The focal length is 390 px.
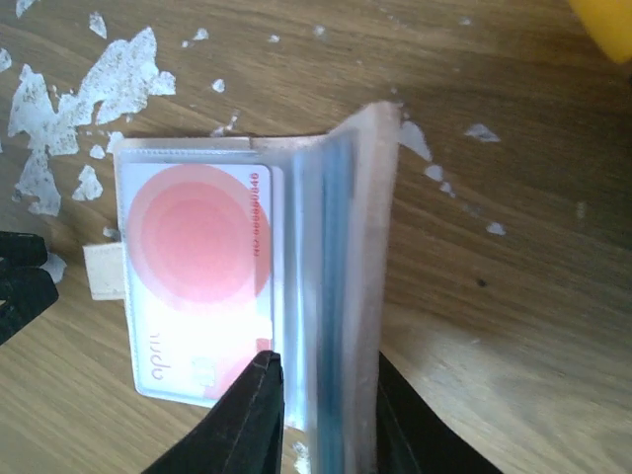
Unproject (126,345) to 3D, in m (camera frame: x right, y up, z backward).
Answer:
(-0.084, -0.047, -0.169)

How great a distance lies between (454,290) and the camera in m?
0.115

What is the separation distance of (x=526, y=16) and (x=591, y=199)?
0.163ft

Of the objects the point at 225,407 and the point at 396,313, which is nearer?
the point at 225,407

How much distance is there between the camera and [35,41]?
158mm

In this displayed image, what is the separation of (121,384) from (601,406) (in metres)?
0.183

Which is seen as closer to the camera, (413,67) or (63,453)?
(413,67)

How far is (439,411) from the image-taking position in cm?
12.3

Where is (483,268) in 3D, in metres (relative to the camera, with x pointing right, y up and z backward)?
(0.048, -0.009, -0.111)

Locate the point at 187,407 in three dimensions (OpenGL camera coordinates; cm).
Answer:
(-5.5, -7.2, -16.3)

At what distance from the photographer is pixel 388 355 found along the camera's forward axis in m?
0.126

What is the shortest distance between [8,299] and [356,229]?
0.135 meters

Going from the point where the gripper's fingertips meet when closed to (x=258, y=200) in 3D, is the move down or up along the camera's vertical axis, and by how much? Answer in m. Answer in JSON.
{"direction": "up", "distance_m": 0.045}

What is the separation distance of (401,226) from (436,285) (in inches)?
0.82

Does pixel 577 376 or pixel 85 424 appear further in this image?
pixel 85 424

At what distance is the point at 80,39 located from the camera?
0.490 feet

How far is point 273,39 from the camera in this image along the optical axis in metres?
0.122

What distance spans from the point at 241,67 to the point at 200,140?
0.029m

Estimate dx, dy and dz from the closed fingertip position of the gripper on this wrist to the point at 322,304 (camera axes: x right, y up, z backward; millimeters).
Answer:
(1, 15, -9)

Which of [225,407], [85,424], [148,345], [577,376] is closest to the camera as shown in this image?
[225,407]

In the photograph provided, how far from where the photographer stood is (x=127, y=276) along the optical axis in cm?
14.0

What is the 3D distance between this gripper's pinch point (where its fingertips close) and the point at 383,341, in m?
0.037

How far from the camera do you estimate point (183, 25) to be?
132 mm

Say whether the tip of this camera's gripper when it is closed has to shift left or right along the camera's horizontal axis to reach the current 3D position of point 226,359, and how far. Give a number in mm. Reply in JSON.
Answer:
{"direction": "left", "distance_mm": 32}

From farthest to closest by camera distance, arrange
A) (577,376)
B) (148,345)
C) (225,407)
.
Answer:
(148,345), (577,376), (225,407)

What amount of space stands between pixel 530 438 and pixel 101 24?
0.673 ft

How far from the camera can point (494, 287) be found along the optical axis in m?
0.111
